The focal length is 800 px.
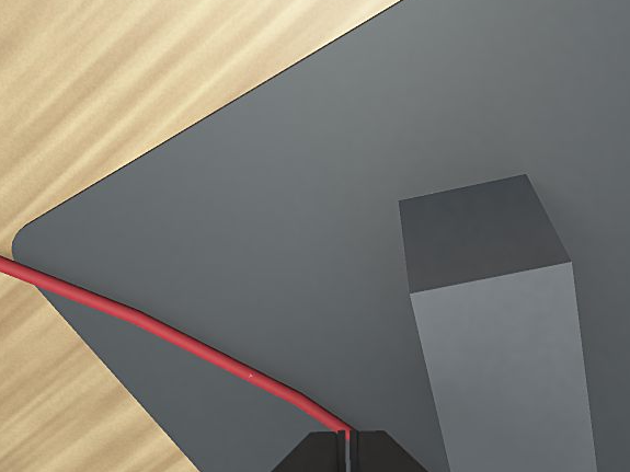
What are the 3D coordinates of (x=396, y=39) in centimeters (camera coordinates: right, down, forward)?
(1.9, -4.6, 18.6)

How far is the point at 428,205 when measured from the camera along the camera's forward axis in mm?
197

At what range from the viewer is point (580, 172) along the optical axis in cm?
19.8

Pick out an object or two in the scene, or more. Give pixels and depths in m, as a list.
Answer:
- block (502, 346): 0.166 m

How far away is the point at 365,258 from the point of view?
0.21 metres

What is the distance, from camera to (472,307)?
0.532ft

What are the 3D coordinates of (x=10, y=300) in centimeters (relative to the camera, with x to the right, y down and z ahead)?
(-8.4, 1.8, 22.5)

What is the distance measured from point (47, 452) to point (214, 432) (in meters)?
0.05

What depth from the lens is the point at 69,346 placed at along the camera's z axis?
0.757ft

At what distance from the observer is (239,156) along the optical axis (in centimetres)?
20.0

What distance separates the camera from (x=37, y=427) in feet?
0.80

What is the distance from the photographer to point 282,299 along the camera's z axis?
21.8 centimetres

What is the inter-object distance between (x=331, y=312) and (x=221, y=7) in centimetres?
8.5
